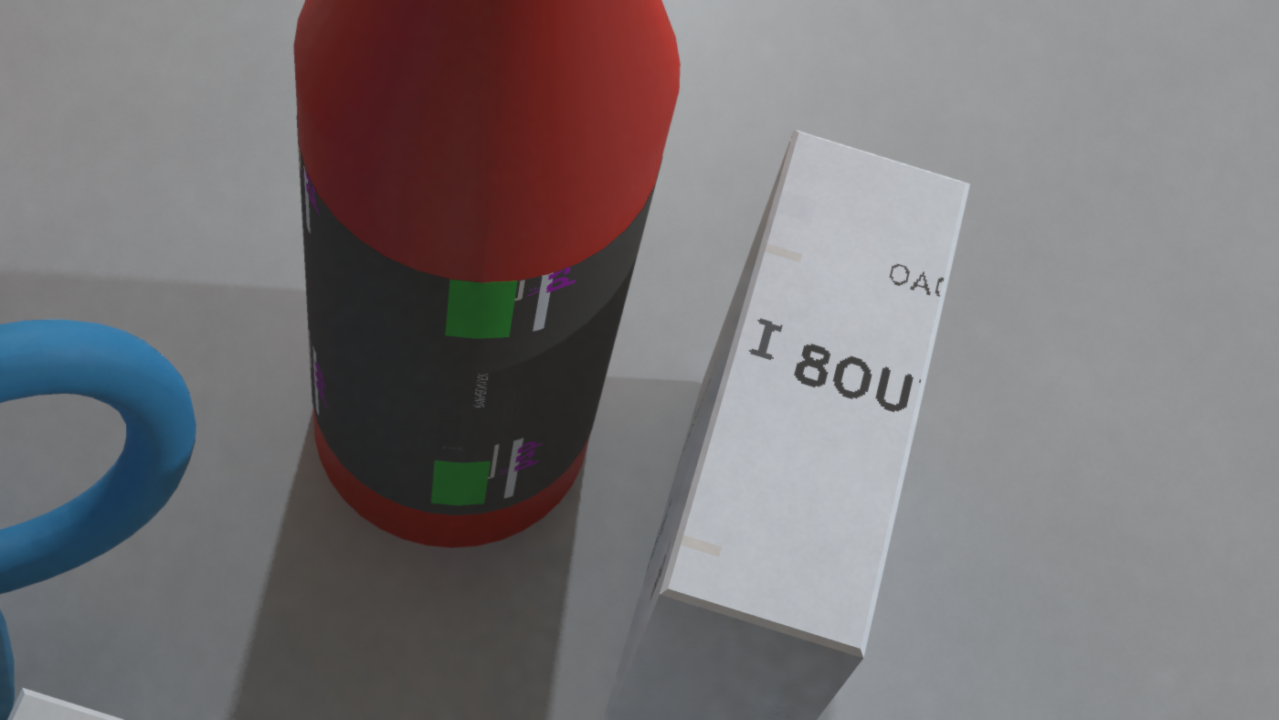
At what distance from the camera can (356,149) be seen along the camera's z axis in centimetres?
22.3

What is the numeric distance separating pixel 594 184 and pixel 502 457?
7.5 cm

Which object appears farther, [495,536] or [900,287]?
[495,536]

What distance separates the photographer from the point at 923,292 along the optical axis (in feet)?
0.847

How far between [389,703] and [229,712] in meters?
0.026

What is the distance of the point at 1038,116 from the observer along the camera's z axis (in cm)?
38.2

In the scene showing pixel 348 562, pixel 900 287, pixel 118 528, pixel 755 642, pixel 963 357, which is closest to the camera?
pixel 755 642

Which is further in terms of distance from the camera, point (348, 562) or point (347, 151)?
point (348, 562)

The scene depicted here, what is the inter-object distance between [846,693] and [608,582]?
0.046 meters

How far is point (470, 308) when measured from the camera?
244 millimetres

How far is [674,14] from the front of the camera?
1.252ft

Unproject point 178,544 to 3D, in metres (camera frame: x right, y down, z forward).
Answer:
(-0.080, 0.032, 0.313)

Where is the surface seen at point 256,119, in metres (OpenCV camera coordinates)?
(-0.075, -0.047, 0.356)

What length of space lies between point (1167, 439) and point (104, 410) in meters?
0.199

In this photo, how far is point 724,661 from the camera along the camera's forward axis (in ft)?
0.809

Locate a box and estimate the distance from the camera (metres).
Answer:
(796, 447), 0.244 metres

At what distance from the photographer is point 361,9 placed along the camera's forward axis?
214 millimetres

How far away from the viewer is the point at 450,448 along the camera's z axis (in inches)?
11.14
